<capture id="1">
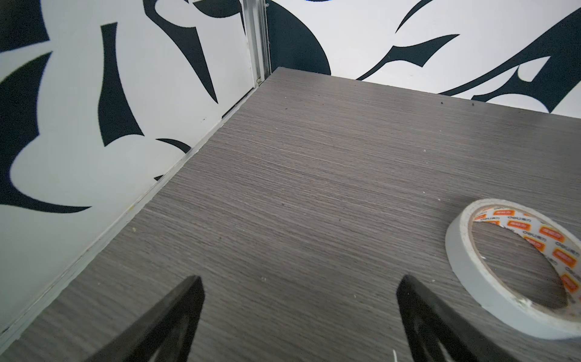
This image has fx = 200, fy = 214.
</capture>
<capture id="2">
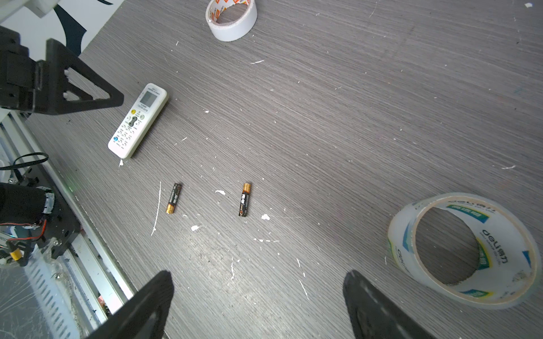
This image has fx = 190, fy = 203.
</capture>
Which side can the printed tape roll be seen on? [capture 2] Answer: Right
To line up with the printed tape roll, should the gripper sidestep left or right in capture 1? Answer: Right
